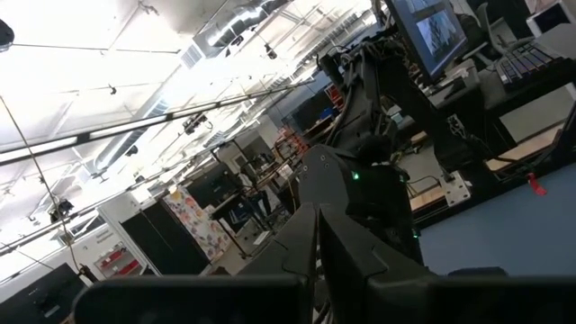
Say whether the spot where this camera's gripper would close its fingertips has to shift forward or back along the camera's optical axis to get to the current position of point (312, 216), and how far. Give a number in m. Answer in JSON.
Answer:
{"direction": "back", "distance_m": 0.019}

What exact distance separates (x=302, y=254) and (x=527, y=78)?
1090mm

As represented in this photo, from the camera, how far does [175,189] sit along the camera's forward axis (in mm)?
4695

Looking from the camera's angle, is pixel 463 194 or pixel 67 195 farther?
pixel 67 195

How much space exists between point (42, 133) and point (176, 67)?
177.7 centimetres

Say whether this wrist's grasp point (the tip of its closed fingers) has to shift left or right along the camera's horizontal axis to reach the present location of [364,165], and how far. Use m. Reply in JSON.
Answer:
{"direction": "right", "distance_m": 0.066}

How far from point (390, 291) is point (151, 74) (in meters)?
4.543

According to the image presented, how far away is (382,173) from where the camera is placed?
30.5 cm

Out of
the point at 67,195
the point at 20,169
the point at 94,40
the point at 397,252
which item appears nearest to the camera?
the point at 397,252

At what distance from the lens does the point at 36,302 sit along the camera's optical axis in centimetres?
231.0

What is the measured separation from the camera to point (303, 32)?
4.822m

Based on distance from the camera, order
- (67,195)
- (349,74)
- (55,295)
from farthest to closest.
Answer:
(67,195) → (55,295) → (349,74)

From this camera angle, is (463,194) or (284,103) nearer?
(463,194)

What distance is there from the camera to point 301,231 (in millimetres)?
79

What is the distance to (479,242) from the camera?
0.525 metres

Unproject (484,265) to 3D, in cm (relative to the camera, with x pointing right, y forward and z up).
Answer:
(32.1, 47.6, -16.6)

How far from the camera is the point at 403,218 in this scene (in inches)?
11.73

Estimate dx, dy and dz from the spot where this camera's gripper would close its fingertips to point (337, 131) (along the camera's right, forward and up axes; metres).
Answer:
(0.050, 0.260, 0.061)

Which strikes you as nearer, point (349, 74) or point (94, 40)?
point (349, 74)

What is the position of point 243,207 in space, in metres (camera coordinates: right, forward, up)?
(-0.674, 4.174, -0.610)

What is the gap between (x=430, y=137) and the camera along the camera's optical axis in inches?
23.35

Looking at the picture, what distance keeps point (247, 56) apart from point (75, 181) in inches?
128.88

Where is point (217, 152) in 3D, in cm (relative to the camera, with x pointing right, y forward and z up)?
(-118.6, 472.5, 19.8)

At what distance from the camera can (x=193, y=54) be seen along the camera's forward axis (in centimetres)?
372.2

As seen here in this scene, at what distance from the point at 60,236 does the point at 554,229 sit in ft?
17.597

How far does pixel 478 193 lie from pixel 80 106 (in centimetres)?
421.2

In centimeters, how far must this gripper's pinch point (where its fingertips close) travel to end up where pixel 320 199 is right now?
16.2
